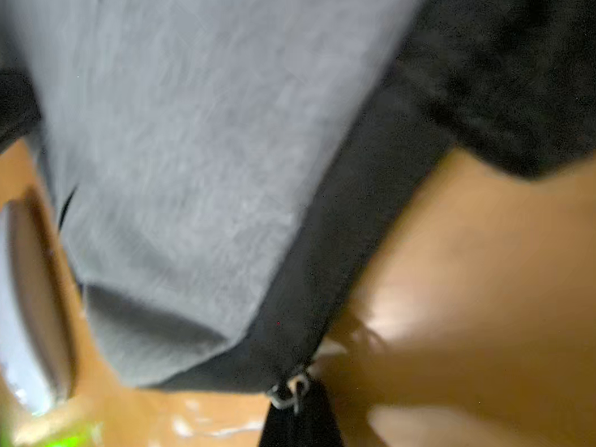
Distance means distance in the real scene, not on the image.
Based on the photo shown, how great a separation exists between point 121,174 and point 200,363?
57 mm

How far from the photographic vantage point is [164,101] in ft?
0.283

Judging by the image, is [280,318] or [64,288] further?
[64,288]

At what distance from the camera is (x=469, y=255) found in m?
0.071

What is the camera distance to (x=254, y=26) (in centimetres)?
6.6

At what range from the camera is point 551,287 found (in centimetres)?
6.4

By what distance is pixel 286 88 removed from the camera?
0.067 metres

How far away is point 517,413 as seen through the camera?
71mm

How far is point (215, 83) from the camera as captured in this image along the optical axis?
0.075 metres

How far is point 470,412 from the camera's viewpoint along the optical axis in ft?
0.247

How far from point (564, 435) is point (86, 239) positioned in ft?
0.485

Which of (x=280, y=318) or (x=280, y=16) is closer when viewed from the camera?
(x=280, y=16)

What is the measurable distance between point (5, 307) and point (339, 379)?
0.184 meters

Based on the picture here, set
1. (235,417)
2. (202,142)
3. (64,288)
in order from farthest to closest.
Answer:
(64,288) > (235,417) > (202,142)

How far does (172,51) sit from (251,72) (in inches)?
0.93

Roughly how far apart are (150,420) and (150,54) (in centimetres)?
12.9

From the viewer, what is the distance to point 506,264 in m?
0.067

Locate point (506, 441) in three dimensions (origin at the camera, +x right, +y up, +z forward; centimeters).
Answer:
(3.7, -3.6, 7.2)

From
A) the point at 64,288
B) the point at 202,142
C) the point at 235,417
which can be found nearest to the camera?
the point at 202,142

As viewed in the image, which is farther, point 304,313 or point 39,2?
point 39,2

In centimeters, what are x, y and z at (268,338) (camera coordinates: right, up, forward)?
(-0.8, -2.6, 9.8)

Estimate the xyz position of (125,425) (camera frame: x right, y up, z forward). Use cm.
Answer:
(-7.4, -7.9, 16.6)
